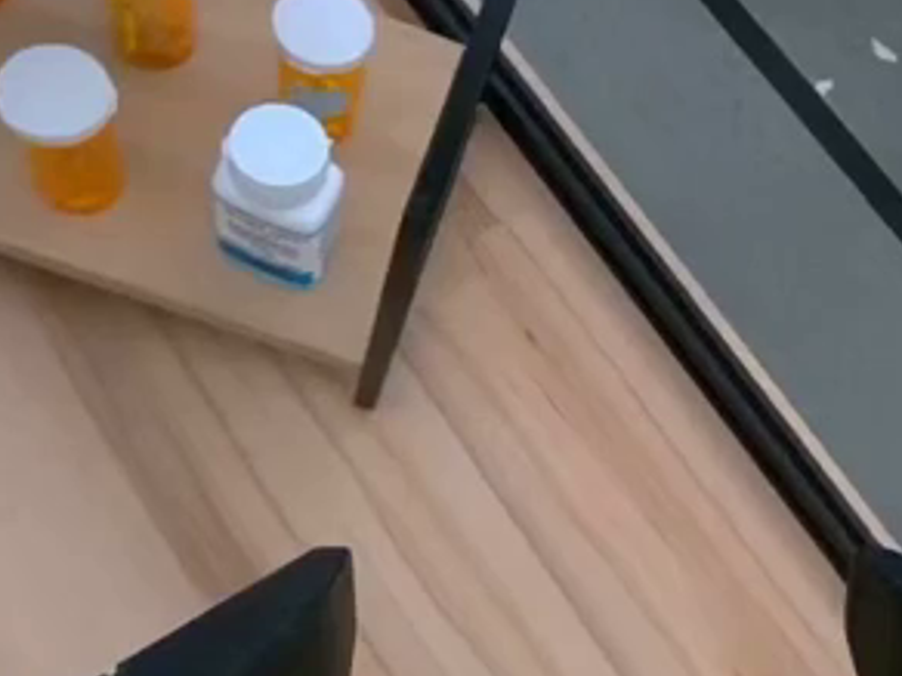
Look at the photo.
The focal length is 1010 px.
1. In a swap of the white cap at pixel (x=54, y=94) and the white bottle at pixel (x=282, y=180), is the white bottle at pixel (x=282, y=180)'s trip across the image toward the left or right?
left
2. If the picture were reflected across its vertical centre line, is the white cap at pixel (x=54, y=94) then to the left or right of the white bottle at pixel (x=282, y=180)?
right
